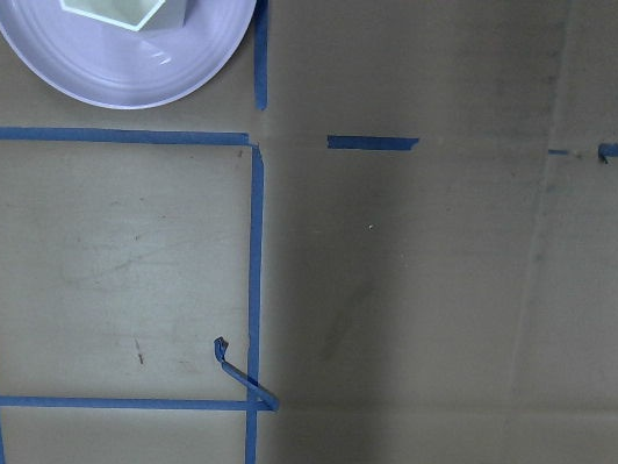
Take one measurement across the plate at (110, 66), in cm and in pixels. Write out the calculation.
Real size ≈ 15.7 cm
Edge pixels: (16, 54), (231, 54)
Apparent size = 231 - 16 = 215 px
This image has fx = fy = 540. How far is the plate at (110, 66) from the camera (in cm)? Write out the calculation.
Depth = focal length * real size / apparent size = 540 * 15.7 / 215 = 39.4 cm
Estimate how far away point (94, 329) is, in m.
0.479
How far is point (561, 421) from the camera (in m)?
0.510
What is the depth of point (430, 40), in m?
0.417
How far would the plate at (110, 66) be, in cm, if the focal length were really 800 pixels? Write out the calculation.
Depth = focal length * real size / apparent size = 800 * 15.7 / 215 = 58.4 cm
